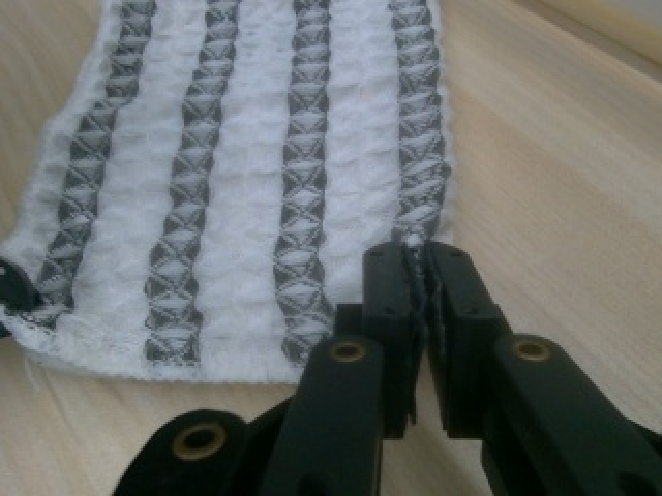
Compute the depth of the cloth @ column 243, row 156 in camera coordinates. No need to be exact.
0.14 m

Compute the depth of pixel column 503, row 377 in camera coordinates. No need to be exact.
0.06 m

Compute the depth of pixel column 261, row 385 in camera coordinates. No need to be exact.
0.10 m

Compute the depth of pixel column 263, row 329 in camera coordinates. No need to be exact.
0.10 m

